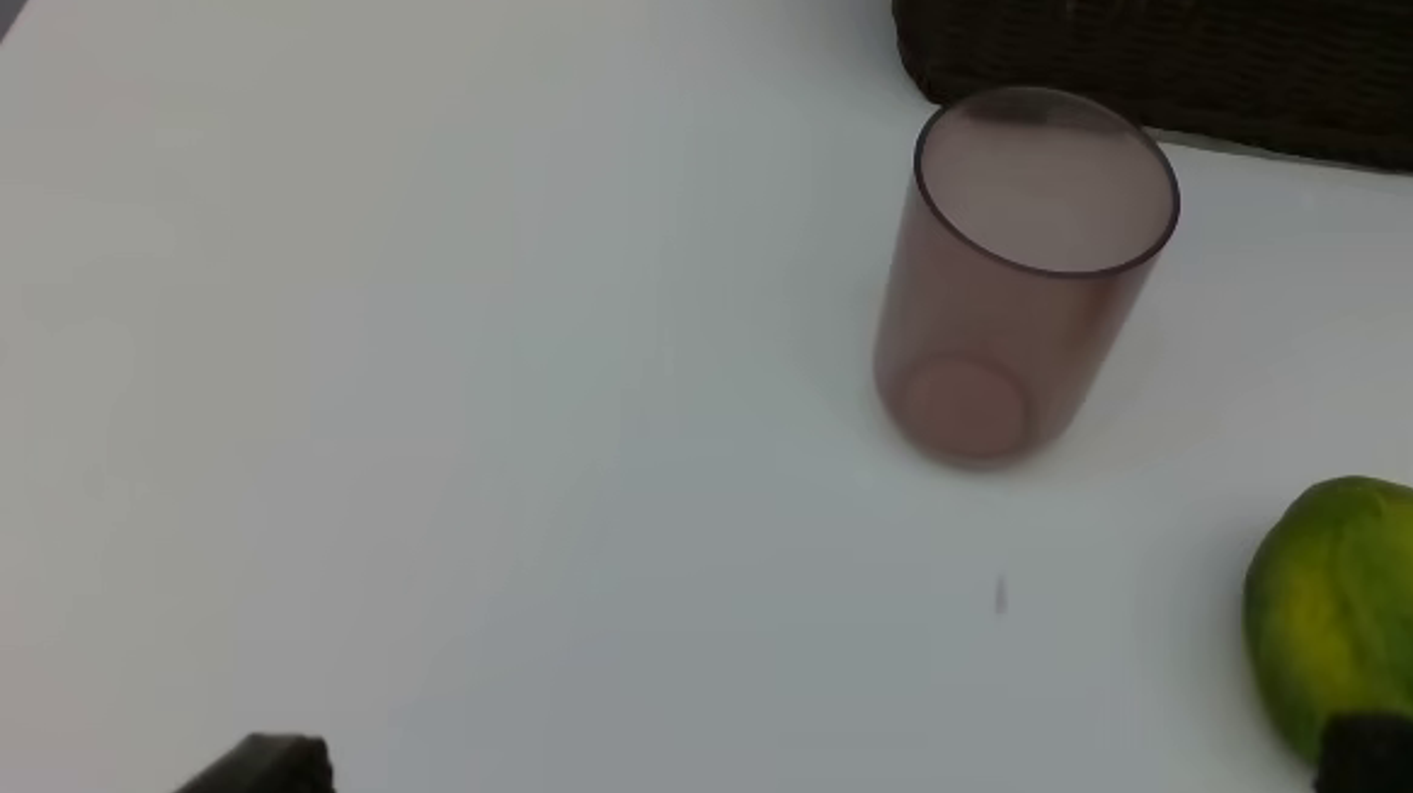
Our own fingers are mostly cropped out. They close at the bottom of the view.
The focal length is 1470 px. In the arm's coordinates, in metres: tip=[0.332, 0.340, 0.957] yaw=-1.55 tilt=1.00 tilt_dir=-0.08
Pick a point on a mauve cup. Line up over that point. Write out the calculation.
Mauve cup: pixel (1019, 282)
Spot straight below the gripper: below the picture
Gap right in the picture ≈ 0.078 m
Gap up in the picture ≈ 0.180 m
Picture right, in the arm's axes = (cos(yaw), sin(yaw)) = (cos(-1.55), sin(-1.55)) = (0.021, -1.000)
Picture up, in the arm's axes = (-sin(yaw), cos(yaw)) = (1.000, 0.021)
Move = gap right × picture right + gap up × picture up = 0.078 × (0.021, -1.000) + 0.180 × (1.000, 0.021) = (0.182, -0.074) m
Goal = tip + move = (0.332, 0.340) + (0.182, -0.074) = (0.514, 0.266) m
Distance to move = √(0.182² + (-0.074)²) = 0.196 m
Lined up before the move (within 0.02 m)? 0.196 ≥ 0.02, so no
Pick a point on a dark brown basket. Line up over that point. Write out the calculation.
Dark brown basket: pixel (1213, 15)
Spot straight below the gripper: below the picture
Gap right in the picture ≈ 0.164 m
Gap up in the picture ≈ 0.325 m
Picture right, in the arm's axes = (cos(yaw), sin(yaw)) = (cos(-1.55), sin(-1.55)) = (0.021, -1.000)
Picture up, in the arm's axes = (-sin(yaw), cos(yaw)) = (1.000, 0.021)
Move = gap right × picture right + gap up × picture up = 0.164 × (0.021, -1.000) + 0.325 × (1.000, 0.021) = (0.328, -0.157) m
Goal = tip + move = (0.332, 0.340) + (0.328, -0.157) = (0.660, 0.183) m
Distance to move = √(0.328² + (-0.157)²) = 0.364 m
Lined up before the move (within 0.02 m)? 0.364 ≥ 0.02, so no
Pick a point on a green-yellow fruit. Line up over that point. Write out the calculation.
Green-yellow fruit: pixel (1375, 605)
Spot straight below the gripper: below the picture
Gap right in the picture ≈ 0.170 m
Gap up in the picture ≈ 0.117 m
Picture right, in the arm's axes = (cos(yaw), sin(yaw)) = (cos(-1.55), sin(-1.55)) = (0.021, -1.000)
Picture up, in the arm's axes = (-sin(yaw), cos(yaw)) = (1.000, 0.021)
Move = gap right × picture right + gap up × picture up = 0.170 × (0.021, -1.000) + 0.117 × (1.000, 0.021) = (0.121, -0.168) m
Goal = tip + move = (0.332, 0.340) + (0.121, -0.168) = (0.453, 0.172) m
Distance to move = √(0.121² + (-0.168)²) = 0.207 m
Lined up before the move (within 0.02 m)? 0.207 ≥ 0.02, so no
